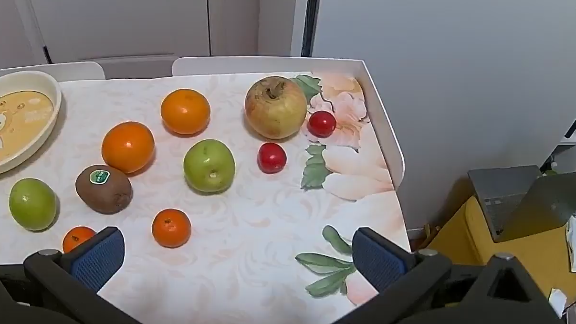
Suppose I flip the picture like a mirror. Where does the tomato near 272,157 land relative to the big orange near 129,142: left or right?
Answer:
Left.
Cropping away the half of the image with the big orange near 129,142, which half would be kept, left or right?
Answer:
Right.
